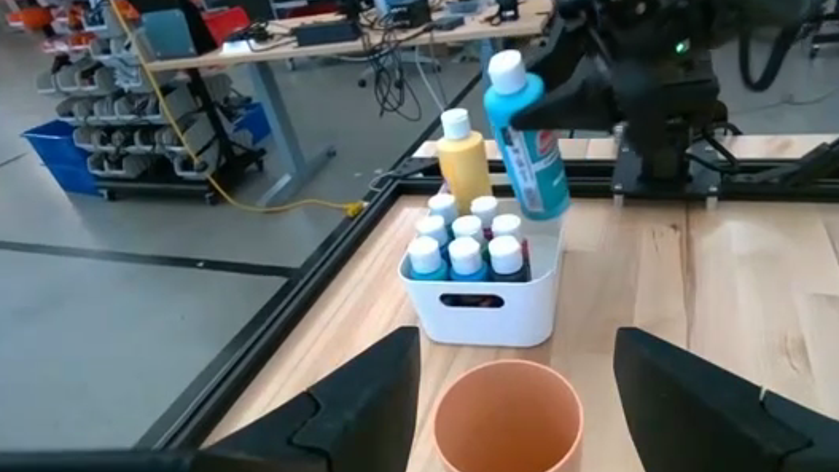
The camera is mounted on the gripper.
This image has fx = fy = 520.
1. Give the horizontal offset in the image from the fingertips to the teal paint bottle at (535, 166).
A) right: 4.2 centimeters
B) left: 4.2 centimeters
A) right: 4.2 centimeters
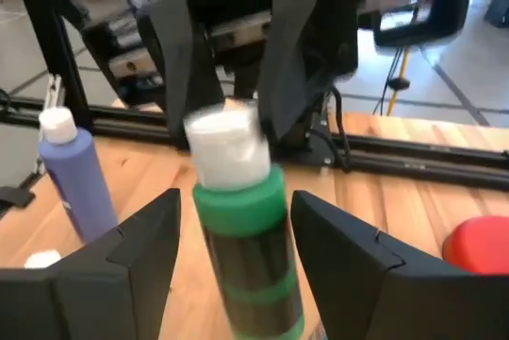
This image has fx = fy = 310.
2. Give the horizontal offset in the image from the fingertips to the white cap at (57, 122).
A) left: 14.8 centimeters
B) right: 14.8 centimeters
A) left: 14.8 centimeters
